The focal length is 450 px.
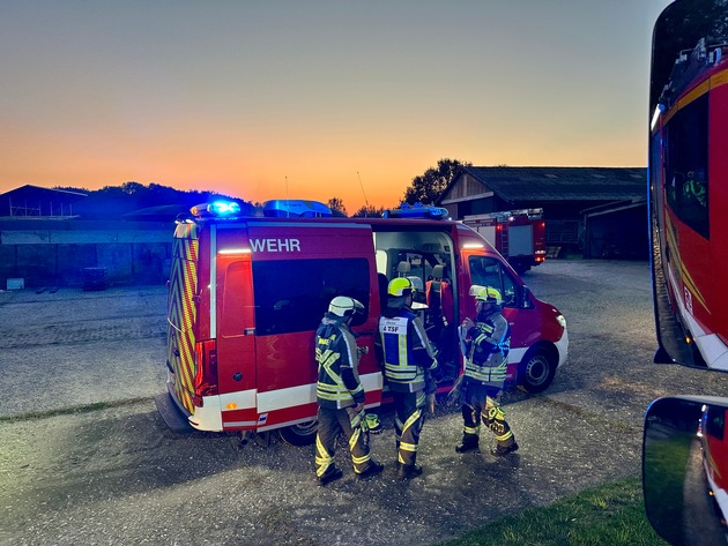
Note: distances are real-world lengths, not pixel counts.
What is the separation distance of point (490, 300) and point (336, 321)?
177 centimetres

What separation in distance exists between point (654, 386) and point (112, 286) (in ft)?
69.0

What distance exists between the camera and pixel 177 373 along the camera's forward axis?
4.87 m

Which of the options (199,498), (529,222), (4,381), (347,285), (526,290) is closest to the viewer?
(199,498)

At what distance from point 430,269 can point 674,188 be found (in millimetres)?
5086

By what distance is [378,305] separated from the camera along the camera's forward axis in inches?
205

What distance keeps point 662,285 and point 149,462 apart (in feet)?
16.7

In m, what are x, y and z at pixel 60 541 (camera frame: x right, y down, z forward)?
(-2.43, 2.16, 3.64)

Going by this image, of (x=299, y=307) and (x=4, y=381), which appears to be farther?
(x=4, y=381)

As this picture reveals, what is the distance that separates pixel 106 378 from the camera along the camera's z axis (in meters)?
7.96

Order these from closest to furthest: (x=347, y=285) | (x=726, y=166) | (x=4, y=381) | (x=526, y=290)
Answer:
1. (x=726, y=166)
2. (x=347, y=285)
3. (x=526, y=290)
4. (x=4, y=381)

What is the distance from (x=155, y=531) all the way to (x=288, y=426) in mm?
1631

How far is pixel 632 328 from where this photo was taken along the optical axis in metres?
11.3

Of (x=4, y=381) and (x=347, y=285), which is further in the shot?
(x=4, y=381)

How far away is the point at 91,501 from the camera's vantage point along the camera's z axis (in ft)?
13.8

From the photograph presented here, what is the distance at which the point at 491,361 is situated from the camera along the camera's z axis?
195 inches

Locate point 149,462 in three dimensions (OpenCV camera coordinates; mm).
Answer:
(-2340, 2069, 4957)

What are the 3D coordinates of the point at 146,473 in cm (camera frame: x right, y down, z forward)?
(-226, 208, 471)

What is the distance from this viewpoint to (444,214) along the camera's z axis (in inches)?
245

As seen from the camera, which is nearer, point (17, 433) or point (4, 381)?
point (17, 433)

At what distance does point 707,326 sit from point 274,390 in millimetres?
3680

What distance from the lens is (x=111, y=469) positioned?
4.80 m

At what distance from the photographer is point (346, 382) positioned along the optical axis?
438 centimetres
